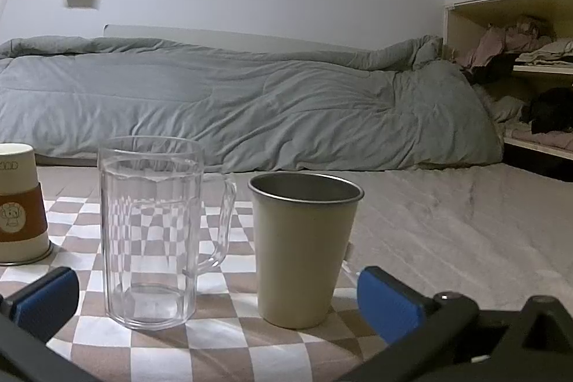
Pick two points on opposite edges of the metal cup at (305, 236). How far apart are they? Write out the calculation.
Real size ≈ 11.9 cm
Edges: (305, 172), (305, 328)
Size in pixels = 328 - 172 = 156 px
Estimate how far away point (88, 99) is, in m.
1.116
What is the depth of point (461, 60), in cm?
150.6
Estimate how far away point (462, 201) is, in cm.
87.8
